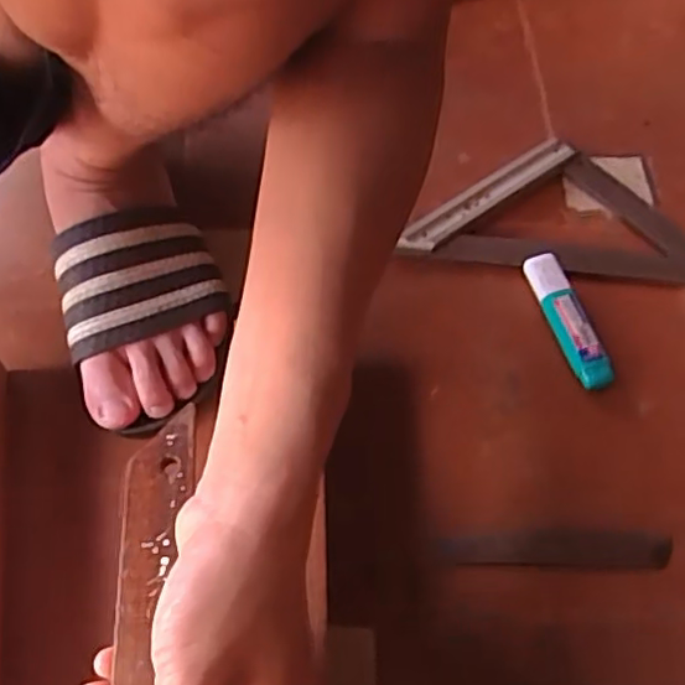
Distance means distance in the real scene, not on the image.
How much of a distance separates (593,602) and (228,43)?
346mm

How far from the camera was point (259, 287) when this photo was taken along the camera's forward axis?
0.331 meters

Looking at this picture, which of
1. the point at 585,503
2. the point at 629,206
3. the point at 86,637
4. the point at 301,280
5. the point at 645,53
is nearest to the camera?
the point at 301,280

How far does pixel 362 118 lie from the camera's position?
0.338 m

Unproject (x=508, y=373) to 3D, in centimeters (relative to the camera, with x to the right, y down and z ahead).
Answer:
(11.2, 2.3, 50.6)

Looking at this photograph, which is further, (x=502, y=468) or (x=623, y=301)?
(x=623, y=301)

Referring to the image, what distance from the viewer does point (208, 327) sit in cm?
49.2

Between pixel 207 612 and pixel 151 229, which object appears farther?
pixel 151 229

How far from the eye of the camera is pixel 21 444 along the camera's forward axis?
1.545 ft

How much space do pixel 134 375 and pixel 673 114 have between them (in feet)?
1.592

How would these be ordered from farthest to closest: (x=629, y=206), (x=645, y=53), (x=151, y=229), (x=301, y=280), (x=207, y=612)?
(x=645, y=53), (x=629, y=206), (x=151, y=229), (x=301, y=280), (x=207, y=612)

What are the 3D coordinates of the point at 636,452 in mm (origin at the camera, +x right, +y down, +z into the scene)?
(188, 72, 474)

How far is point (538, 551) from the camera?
0.430m

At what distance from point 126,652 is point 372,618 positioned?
0.541ft

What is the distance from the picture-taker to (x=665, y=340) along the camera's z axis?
52.1cm

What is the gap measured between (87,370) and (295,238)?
0.212 metres

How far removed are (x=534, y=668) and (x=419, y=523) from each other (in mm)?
102

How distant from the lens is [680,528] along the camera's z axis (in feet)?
1.438

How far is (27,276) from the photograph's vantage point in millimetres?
549

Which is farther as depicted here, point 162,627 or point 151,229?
point 151,229

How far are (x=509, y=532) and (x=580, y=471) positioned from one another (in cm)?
6.5

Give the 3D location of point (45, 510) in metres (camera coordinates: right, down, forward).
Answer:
(-0.176, 0.101, 0.431)

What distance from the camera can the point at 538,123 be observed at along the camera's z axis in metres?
0.676
